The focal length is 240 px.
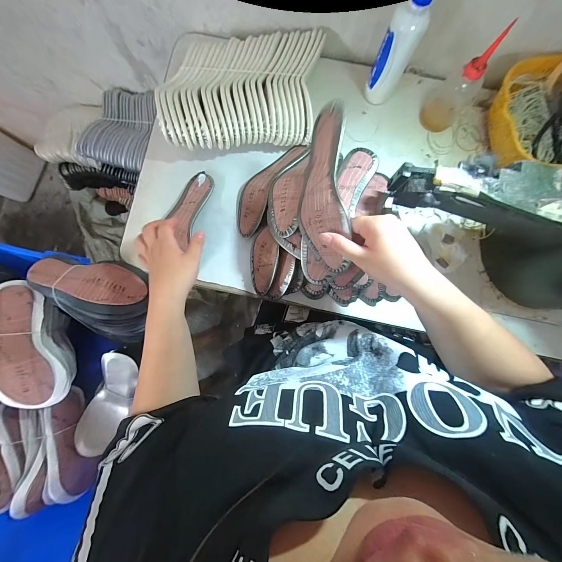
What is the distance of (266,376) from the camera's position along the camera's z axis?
29.7 cm

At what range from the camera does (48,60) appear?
652 millimetres

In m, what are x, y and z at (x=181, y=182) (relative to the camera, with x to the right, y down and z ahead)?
(-0.203, -0.202, 0.496)

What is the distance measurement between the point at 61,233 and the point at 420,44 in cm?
165.7

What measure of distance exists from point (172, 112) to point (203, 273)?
281 millimetres

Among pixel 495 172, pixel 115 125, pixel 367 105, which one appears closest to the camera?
pixel 495 172

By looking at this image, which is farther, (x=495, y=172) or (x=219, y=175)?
(x=219, y=175)

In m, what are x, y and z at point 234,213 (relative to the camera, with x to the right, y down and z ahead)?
(-0.094, -0.135, 0.489)

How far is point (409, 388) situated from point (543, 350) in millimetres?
451

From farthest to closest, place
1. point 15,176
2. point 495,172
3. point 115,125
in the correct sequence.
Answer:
point 15,176 → point 115,125 → point 495,172

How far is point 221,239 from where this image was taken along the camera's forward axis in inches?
19.02

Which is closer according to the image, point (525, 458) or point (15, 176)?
point (525, 458)

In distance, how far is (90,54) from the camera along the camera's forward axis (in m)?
0.61

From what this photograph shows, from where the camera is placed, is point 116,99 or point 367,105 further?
point 116,99

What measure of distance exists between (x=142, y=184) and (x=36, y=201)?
1268 millimetres

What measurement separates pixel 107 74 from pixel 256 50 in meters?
0.48

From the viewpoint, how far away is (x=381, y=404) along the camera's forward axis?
0.24m

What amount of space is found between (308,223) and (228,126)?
0.808 feet

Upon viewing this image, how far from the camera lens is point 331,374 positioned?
269 millimetres

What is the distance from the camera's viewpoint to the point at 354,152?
0.38 meters

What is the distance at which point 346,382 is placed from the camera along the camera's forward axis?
26.2 cm

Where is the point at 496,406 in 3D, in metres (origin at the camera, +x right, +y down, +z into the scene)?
(0.202, 0.118, 0.228)

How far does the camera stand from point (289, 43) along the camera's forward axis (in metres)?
0.45
